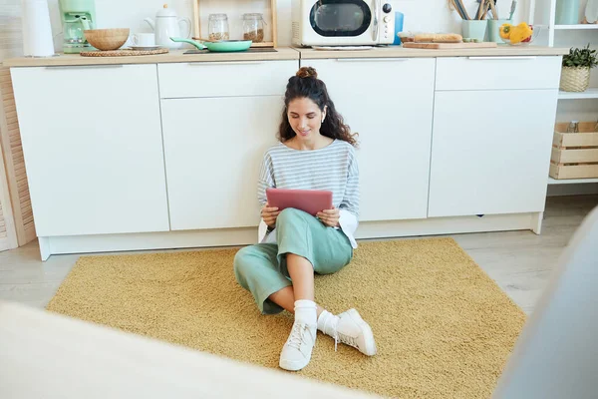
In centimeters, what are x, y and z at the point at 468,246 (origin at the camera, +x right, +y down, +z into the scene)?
(73, 20, 261)

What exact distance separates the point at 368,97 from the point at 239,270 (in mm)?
903

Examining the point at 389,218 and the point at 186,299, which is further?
the point at 389,218

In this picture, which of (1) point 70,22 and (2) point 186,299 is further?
(1) point 70,22

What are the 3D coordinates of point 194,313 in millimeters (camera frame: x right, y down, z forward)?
(-347, 380, 2029)

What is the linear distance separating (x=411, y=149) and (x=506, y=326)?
89 centimetres

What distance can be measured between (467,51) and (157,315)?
5.16 ft

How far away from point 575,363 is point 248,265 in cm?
153

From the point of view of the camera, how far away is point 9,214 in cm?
262

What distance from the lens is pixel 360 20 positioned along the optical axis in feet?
8.45

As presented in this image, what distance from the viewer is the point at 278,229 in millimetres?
2037

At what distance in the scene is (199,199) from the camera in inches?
98.3

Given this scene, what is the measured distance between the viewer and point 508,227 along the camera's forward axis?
2.79m

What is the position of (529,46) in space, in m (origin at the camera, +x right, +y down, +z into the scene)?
(0.99, -0.66, 2.61)

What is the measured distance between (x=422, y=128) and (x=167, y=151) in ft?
3.41

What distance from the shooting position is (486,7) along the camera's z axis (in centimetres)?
286

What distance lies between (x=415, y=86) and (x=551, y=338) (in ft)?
6.66

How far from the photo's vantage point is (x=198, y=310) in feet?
6.72

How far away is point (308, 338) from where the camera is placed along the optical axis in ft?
5.75

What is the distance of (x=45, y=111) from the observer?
234 cm
